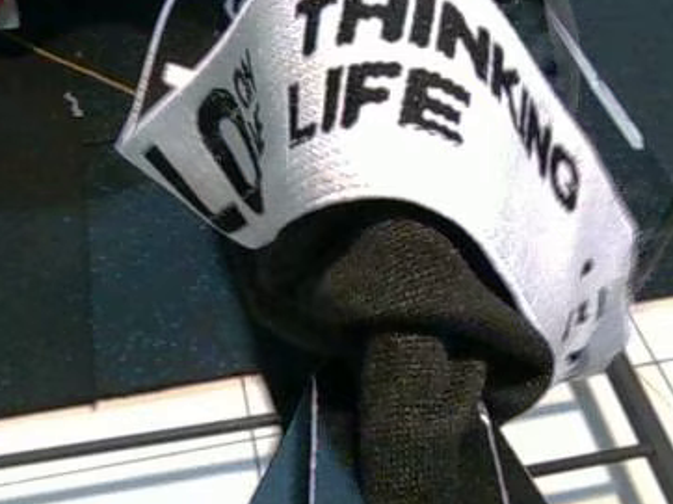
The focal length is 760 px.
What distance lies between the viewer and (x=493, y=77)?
9.4 cm

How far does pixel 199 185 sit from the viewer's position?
0.432 ft

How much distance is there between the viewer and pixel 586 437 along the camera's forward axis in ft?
3.12

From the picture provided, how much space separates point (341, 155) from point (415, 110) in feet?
0.03

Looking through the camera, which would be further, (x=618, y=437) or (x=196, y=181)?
(x=618, y=437)

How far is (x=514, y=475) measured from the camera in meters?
0.08

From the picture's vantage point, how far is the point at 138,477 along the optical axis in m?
0.90

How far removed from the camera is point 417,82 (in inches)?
3.52

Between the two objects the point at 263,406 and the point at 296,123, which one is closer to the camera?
the point at 296,123

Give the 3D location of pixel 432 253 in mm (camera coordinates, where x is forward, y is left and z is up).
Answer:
(80, -10, 0)

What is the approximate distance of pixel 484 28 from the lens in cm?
9.6

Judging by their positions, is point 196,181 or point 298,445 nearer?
point 298,445

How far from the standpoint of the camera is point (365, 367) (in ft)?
0.26

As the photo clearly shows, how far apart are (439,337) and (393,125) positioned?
2.5 centimetres

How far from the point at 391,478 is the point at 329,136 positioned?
0.04m

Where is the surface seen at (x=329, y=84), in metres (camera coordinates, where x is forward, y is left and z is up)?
(0.091, 0.001, 0.020)

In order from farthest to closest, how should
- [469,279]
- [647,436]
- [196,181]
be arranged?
[647,436]
[196,181]
[469,279]

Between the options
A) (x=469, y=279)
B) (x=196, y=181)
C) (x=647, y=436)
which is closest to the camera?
(x=469, y=279)

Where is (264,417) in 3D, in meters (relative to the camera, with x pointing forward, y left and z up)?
(0.923, 0.087, -0.202)

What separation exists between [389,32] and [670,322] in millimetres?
1088

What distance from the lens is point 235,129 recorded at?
11.0 cm

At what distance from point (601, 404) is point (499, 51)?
959 millimetres

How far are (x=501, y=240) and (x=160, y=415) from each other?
0.91 metres
